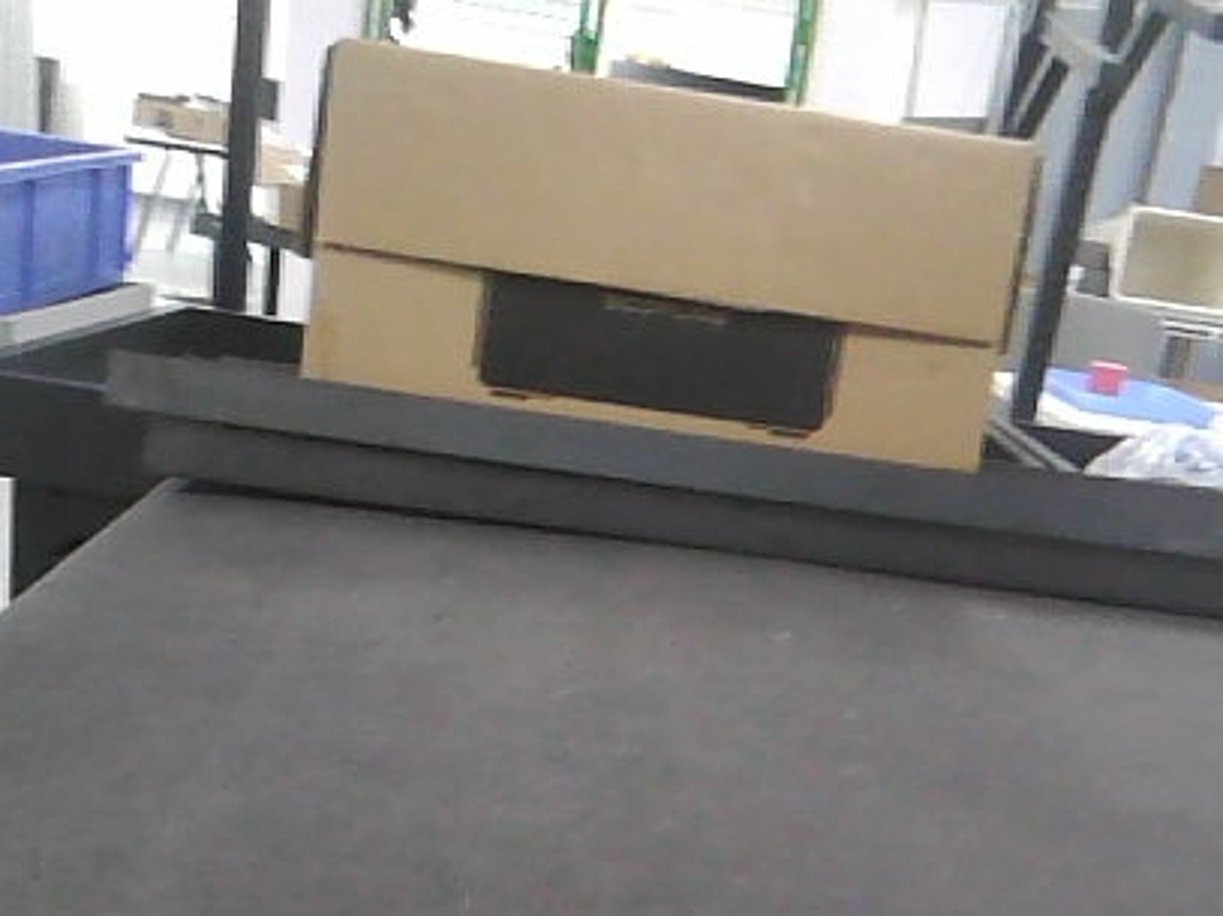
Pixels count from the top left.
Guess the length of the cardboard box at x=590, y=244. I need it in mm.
453
